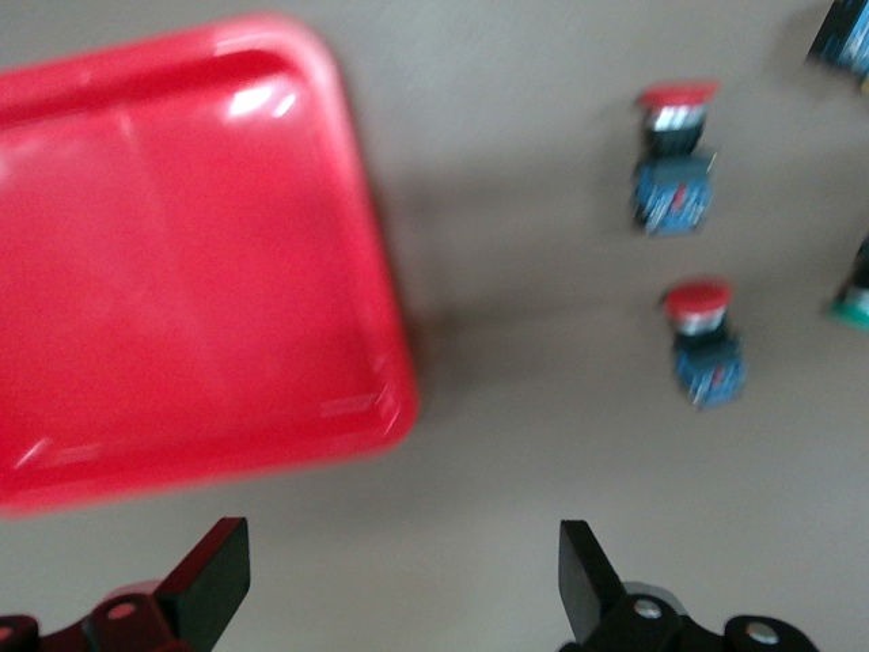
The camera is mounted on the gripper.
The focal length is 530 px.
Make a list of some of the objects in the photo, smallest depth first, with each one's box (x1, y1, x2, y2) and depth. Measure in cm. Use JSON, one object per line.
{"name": "blue bottle with red cap", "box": [634, 80, 720, 235], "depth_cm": 30.3}
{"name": "red plastic tray", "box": [0, 16, 417, 511], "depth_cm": 34.1}
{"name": "blue bottle with red cap", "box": [664, 278, 747, 408], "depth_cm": 34.3}

